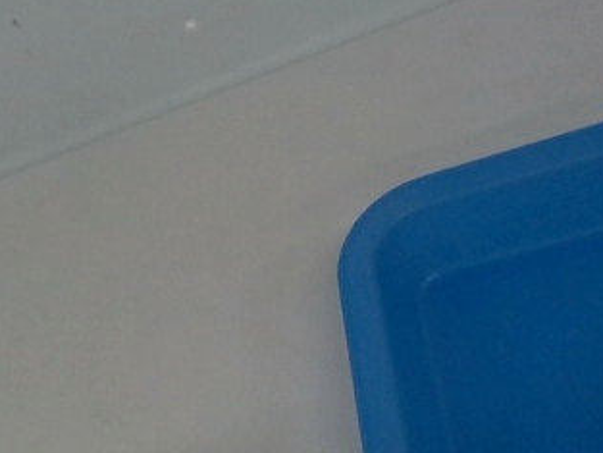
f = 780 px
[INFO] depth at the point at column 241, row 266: 0.33 metres
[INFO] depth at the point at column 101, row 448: 0.30 metres
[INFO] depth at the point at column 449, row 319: 0.28 metres
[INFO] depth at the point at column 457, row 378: 0.26 metres
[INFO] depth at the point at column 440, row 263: 0.29 metres
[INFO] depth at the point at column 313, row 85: 0.39 metres
